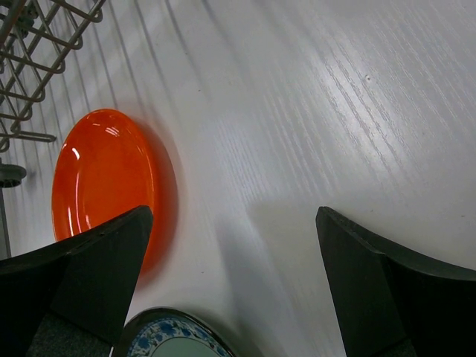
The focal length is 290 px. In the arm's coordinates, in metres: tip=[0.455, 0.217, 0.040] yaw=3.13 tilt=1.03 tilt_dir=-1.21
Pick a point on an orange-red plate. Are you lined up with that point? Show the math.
Orange-red plate: at (109, 171)
Spot straight below the gripper: (259, 210)
Offset right in the image: about -0.148 m
Offset up in the image: about 0.028 m
Image right, in the arm's axes = (cos(yaw), sin(yaw)) = (cos(3.13), sin(3.13)) = (-1.000, 0.012)
Image up, in the arm's axes = (-sin(yaw), cos(yaw)) = (-0.012, -1.000)
Move = offset right * image right + offset up * image up = -0.148 * (-1.000, 0.012) + 0.028 * (-0.012, -1.000) = (0.148, -0.030) m
New position = tip + move = (0.455, 0.217) + (0.148, -0.030) = (0.603, 0.187) m
Length of the move = sqrt(0.148^2 + (-0.030)^2) = 0.151 m
Lined up (within 0.02 m)? 0.151 >= 0.02, so no
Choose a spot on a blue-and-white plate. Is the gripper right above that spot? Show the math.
Blue-and-white plate: at (161, 331)
Spot straight below the gripper: (259, 210)
Offset right in the image: about -0.078 m
Offset up in the image: about -0.088 m
Image right, in the arm's axes = (cos(yaw), sin(yaw)) = (cos(3.13), sin(3.13)) = (-1.000, 0.012)
Image up, in the arm's axes = (-sin(yaw), cos(yaw)) = (-0.012, -1.000)
Move = offset right * image right + offset up * image up = -0.078 * (-1.000, 0.012) + (-0.088) * (-0.012, -1.000) = (0.079, 0.087) m
New position = tip + move = (0.455, 0.217) + (0.079, 0.087) = (0.534, 0.304) m
Length of the move = sqrt(0.079^2 + 0.087^2) = 0.118 m
Lined up (within 0.02 m)? 0.118 >= 0.02, so no
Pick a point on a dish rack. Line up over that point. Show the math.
Dish rack: at (40, 31)
Spot straight below the gripper: (259, 210)
Offset right in the image: about -0.134 m
Offset up in the image: about 0.119 m
Image right, in the arm's axes = (cos(yaw), sin(yaw)) = (cos(3.13), sin(3.13)) = (-1.000, 0.012)
Image up, in the arm's axes = (-sin(yaw), cos(yaw)) = (-0.012, -1.000)
Move = offset right * image right + offset up * image up = -0.134 * (-1.000, 0.012) + 0.119 * (-0.012, -1.000) = (0.133, -0.121) m
New position = tip + move = (0.455, 0.217) + (0.133, -0.121) = (0.588, 0.096) m
Length of the move = sqrt(0.133^2 + (-0.121)^2) = 0.180 m
Lined up already (within 0.02 m)? 0.180 >= 0.02, so no
